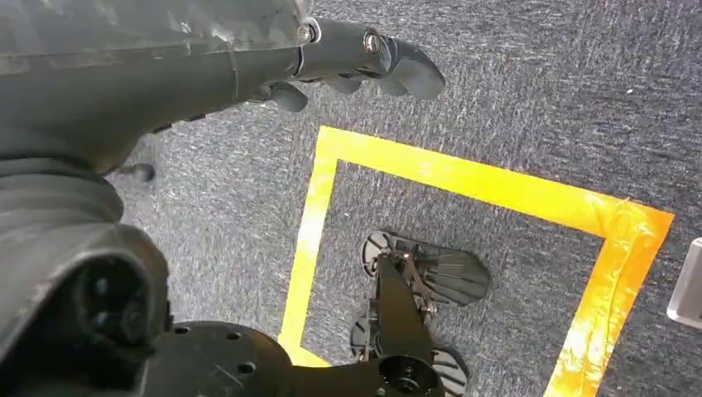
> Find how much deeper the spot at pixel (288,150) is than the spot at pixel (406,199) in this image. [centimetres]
11.8cm
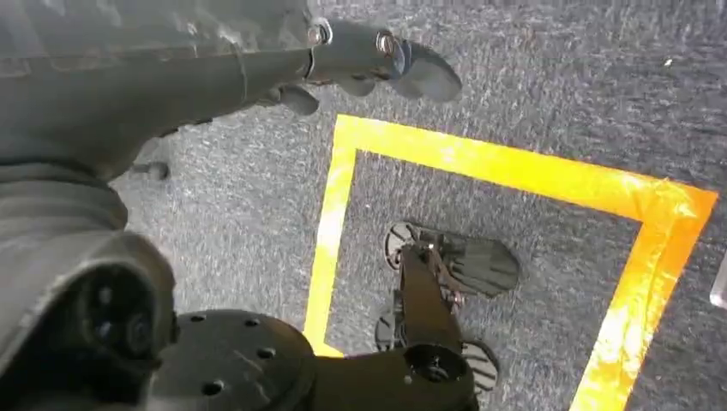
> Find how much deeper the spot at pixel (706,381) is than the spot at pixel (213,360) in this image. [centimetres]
27.6cm
